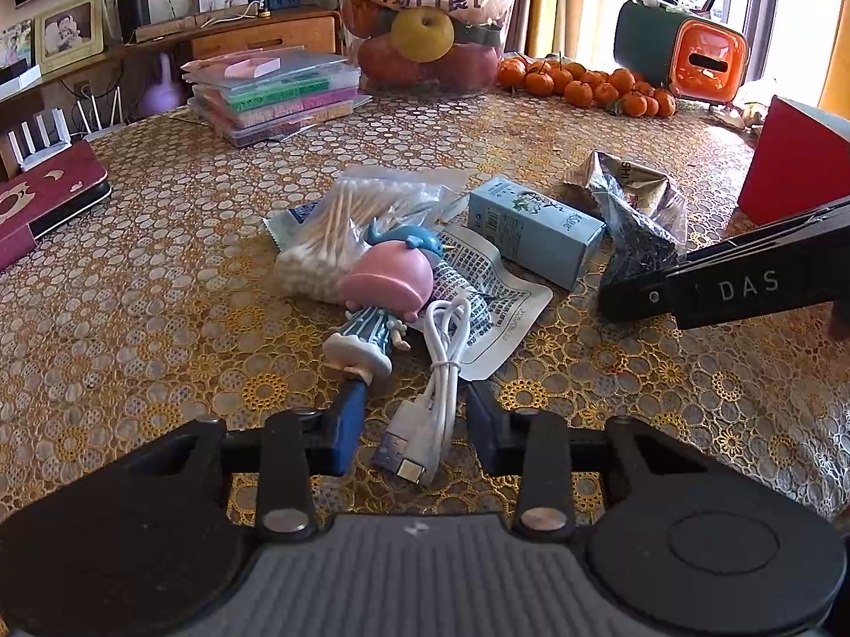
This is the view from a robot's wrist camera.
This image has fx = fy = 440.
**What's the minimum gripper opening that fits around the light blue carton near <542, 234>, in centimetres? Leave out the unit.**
4.0

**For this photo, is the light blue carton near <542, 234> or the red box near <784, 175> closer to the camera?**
light blue carton

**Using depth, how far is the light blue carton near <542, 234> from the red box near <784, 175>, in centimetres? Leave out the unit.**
24.3

